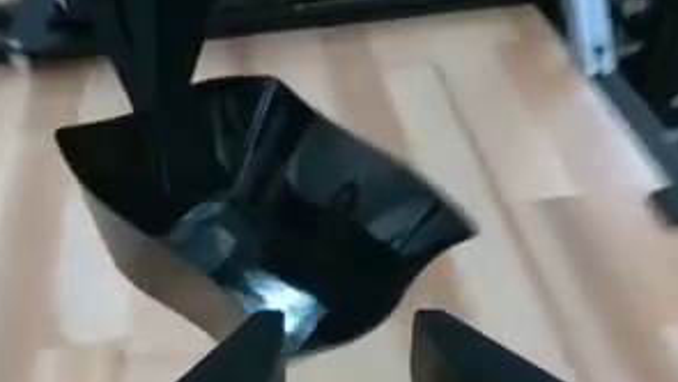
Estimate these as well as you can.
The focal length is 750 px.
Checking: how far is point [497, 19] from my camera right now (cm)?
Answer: 60.9
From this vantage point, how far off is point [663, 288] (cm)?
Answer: 39.4
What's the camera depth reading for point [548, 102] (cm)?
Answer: 52.2
